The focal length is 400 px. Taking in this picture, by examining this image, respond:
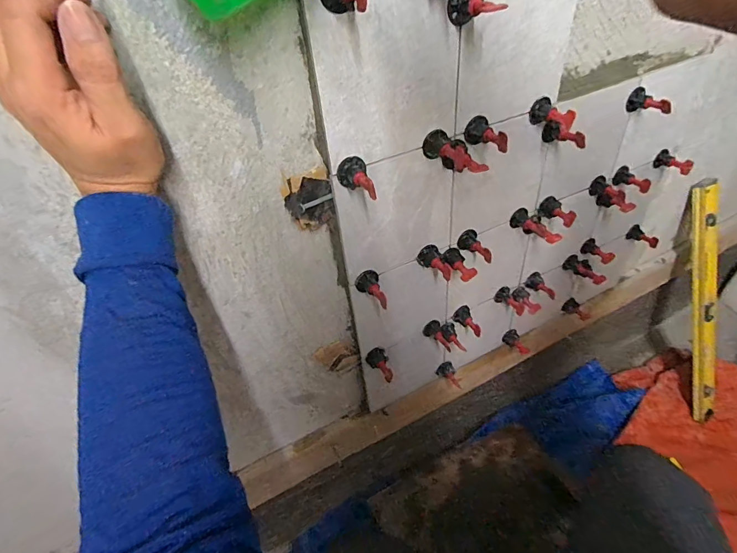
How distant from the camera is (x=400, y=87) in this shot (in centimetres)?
38.0

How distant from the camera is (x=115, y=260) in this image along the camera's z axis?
0.27 meters

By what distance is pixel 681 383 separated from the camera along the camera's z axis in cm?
107.3

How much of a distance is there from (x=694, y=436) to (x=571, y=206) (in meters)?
0.79

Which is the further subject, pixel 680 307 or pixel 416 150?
pixel 680 307

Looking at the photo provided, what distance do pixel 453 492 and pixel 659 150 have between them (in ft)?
2.69

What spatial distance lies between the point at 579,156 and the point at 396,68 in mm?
339

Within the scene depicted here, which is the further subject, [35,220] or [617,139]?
[617,139]

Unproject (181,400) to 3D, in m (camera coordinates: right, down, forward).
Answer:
(-0.138, 0.091, 0.294)

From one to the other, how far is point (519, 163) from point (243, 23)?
0.36 metres

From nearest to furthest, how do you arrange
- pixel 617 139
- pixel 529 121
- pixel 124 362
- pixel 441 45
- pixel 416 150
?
pixel 124 362, pixel 441 45, pixel 416 150, pixel 529 121, pixel 617 139

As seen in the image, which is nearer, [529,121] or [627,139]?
[529,121]

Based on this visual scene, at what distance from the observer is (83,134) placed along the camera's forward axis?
24.0 cm

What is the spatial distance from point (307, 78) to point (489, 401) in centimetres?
87.0

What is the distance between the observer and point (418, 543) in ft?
2.97

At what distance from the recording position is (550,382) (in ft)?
3.37

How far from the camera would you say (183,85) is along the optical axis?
31.7 centimetres

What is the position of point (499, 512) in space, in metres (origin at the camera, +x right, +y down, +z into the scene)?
(0.305, 0.549, 0.931)

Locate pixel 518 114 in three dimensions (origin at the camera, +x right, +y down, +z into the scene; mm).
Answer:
(179, -193, 477)

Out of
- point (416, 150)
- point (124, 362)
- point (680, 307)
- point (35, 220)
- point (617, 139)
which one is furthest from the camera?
point (680, 307)

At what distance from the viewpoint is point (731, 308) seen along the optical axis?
128.0 centimetres

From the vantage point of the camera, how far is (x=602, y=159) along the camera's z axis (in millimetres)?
603

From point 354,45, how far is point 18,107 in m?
0.24
